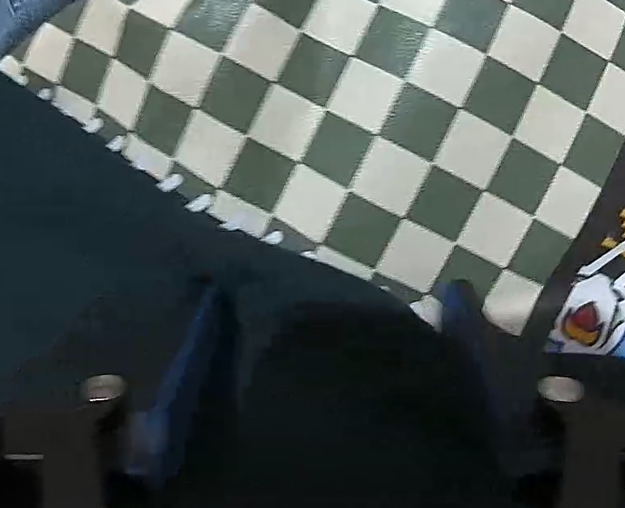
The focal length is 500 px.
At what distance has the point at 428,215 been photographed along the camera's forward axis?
0.396ft

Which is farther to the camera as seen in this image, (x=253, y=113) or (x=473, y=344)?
(x=253, y=113)

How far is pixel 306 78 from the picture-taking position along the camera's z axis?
117 millimetres

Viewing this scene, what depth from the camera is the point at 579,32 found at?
4.03 inches

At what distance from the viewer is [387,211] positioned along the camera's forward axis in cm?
12.2

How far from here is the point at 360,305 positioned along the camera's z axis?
115 mm

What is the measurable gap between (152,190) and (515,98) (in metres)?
0.094

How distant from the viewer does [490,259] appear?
0.119 metres

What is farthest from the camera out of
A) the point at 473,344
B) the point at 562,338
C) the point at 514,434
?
the point at 562,338

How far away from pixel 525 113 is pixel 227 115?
0.074 m

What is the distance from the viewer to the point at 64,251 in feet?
0.366

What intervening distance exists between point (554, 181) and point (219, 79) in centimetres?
8.7

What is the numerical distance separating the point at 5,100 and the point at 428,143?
122 millimetres

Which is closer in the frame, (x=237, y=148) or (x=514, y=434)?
(x=514, y=434)

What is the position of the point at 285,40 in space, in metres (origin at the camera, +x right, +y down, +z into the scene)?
(-0.007, -0.052, 0.114)

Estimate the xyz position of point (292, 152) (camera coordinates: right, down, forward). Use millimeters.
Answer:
(-5, -25, 122)

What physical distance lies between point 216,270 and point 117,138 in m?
0.046

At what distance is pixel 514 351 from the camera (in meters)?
0.089

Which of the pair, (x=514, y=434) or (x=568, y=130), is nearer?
(x=514, y=434)

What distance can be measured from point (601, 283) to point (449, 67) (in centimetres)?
6.7

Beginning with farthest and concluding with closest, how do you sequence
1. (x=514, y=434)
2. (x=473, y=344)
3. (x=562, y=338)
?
(x=562, y=338)
(x=473, y=344)
(x=514, y=434)

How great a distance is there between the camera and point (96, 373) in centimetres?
8.3

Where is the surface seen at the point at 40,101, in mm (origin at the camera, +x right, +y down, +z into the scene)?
(-80, -42, 126)
